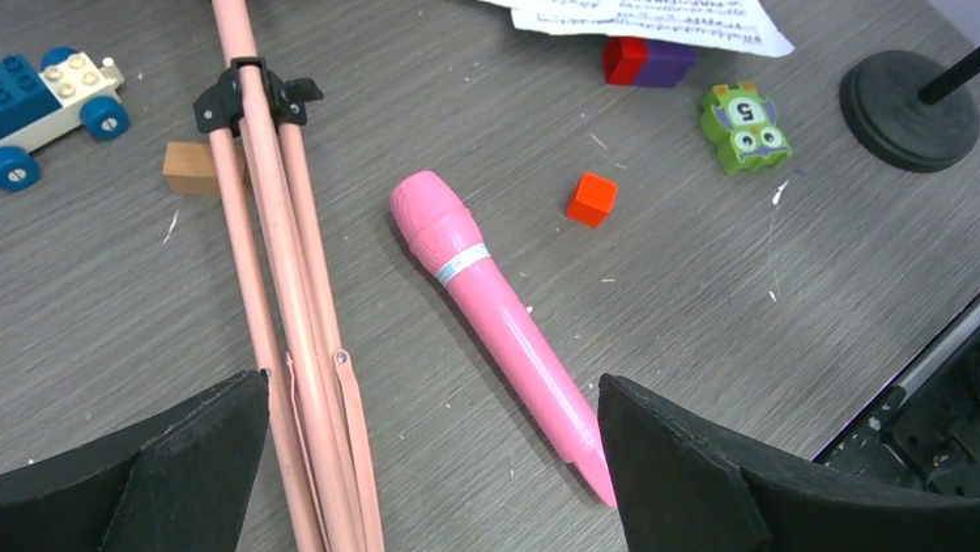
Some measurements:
The TCP must translate sideways to align with the pink microphone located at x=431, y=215, by 0.3 cm to the left.
The approach depth from the fingertips to the pink microphone is about 18.8 cm.
